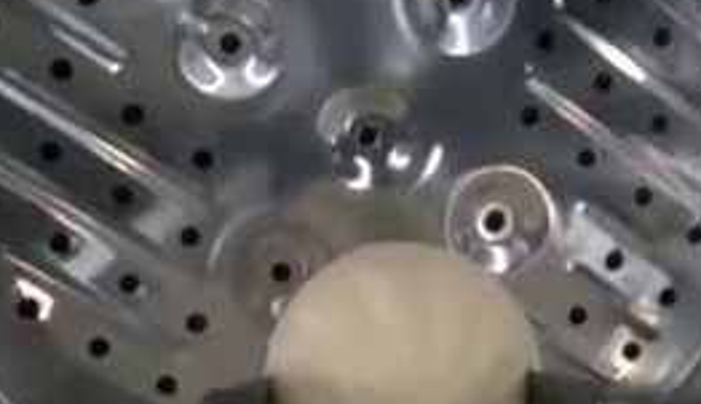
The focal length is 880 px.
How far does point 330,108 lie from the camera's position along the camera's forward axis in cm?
26.9

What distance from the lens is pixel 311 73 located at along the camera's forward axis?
10.53 inches

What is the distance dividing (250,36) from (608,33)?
0.362ft

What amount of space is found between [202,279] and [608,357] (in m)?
0.13

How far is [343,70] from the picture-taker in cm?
26.8

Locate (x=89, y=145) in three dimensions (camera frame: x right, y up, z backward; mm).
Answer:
(-78, 17, -265)

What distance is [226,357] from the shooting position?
28.0 cm

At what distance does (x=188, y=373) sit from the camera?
0.28 meters

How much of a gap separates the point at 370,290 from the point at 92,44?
0.11 m

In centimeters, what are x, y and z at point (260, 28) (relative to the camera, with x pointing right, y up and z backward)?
(-2.7, 5.2, -26.5)

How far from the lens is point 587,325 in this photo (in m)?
0.28

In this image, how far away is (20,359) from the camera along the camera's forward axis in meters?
0.27

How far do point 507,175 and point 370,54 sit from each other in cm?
5.6

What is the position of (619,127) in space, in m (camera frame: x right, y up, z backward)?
(0.085, 0.023, -0.275)

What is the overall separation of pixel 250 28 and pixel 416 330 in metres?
0.10

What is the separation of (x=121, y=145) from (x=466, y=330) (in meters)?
0.12

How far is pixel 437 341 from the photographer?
241mm

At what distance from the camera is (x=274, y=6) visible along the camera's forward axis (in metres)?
0.27
